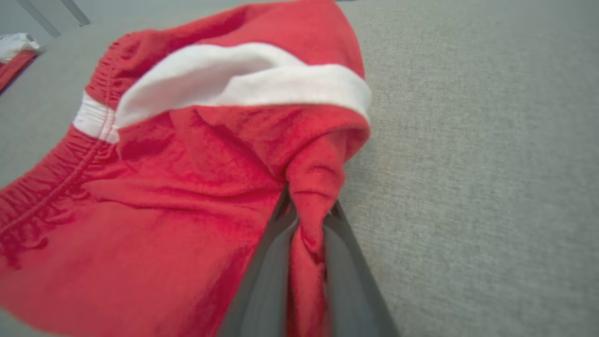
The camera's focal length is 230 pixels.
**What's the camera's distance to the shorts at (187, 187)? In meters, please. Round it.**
0.12 m

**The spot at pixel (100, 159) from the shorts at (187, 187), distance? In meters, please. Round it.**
0.06 m

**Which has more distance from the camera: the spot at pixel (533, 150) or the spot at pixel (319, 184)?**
the spot at pixel (533, 150)

